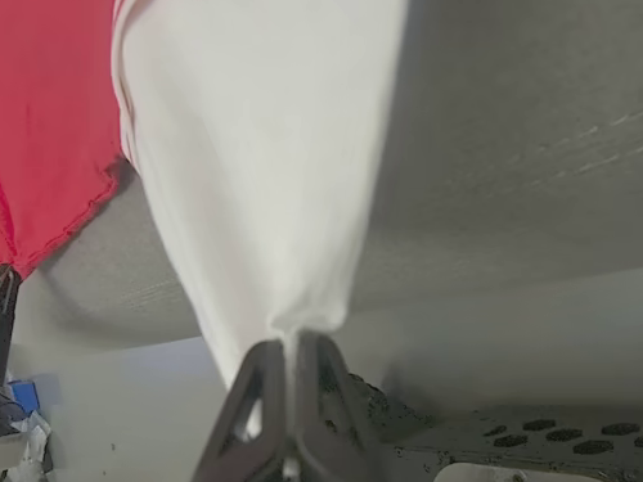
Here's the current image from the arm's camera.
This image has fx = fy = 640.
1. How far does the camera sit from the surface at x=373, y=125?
12.7 cm.
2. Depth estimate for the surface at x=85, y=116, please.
26.3 cm.
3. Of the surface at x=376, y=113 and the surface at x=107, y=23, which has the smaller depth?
The surface at x=376, y=113.
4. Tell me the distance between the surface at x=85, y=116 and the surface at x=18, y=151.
10.0 cm.
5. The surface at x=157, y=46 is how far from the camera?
17.1 cm.
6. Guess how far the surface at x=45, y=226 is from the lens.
34.2 cm.
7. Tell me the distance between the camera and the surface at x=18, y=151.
33.9 cm.
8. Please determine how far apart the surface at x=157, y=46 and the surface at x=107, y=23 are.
6.8 cm.
